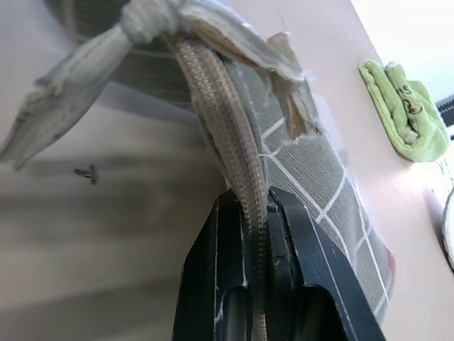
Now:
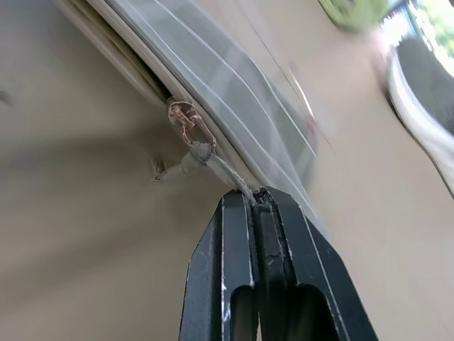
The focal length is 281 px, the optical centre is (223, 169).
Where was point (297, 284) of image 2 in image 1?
on the gripper
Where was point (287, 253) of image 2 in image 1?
on the gripper
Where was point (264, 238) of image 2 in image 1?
on the gripper
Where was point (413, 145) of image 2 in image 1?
out of view
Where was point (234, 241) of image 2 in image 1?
on the gripper
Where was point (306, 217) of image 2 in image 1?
on the gripper
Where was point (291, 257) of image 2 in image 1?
on the gripper
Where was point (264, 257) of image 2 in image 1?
on the gripper
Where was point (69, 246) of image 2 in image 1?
out of view
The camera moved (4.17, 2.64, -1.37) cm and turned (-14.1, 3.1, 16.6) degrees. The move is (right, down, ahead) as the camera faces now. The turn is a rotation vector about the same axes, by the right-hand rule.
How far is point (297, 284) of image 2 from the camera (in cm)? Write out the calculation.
Same point in image 1: it moves with the camera, so can't triangulate
Estimated depth ~ 5.8 cm
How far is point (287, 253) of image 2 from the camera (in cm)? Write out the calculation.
Same point in image 1: it moves with the camera, so can't triangulate
Estimated depth ~ 6.3 cm
